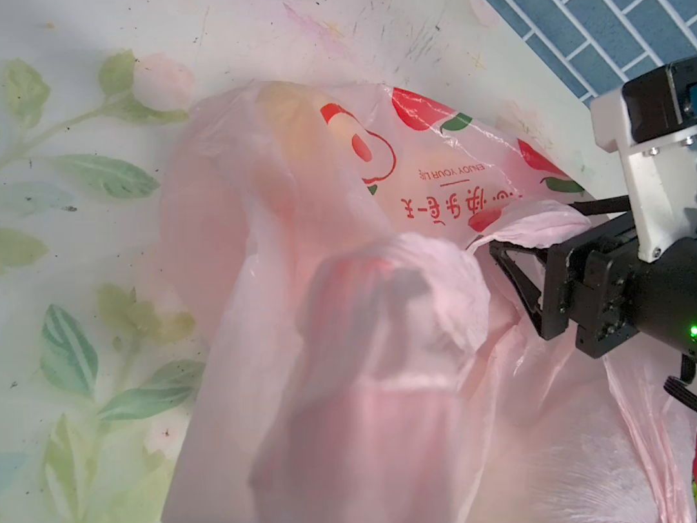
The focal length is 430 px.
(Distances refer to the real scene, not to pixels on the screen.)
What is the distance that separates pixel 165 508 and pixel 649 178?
0.903 feet

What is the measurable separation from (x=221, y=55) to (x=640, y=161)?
300mm

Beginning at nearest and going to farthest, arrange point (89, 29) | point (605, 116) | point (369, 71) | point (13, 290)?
point (605, 116) → point (13, 290) → point (89, 29) → point (369, 71)

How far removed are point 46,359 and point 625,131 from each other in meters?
0.314

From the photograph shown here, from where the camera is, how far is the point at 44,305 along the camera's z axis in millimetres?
242

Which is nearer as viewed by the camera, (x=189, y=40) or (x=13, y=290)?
(x=13, y=290)

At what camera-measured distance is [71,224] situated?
26.1 cm

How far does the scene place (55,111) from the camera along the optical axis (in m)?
0.277

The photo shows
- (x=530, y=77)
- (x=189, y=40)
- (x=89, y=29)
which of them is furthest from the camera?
(x=530, y=77)

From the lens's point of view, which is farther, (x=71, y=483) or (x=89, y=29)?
(x=89, y=29)

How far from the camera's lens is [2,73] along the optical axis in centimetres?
27.0

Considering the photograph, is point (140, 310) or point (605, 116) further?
point (140, 310)

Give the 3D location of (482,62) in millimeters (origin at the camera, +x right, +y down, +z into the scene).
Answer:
(166, -226, 529)

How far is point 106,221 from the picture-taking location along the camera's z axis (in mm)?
269

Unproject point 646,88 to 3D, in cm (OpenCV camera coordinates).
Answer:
(14.3, -7.7, 20.3)

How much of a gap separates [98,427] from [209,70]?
24.2 cm

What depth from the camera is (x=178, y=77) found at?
32.4 cm

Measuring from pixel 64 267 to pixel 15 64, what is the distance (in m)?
0.124

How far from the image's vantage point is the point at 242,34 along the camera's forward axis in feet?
1.197

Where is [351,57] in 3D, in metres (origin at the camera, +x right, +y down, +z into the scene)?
(0.003, -0.180, 0.419)

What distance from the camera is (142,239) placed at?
0.276 meters

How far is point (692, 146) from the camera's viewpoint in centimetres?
20.2

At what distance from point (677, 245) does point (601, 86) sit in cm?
52.2
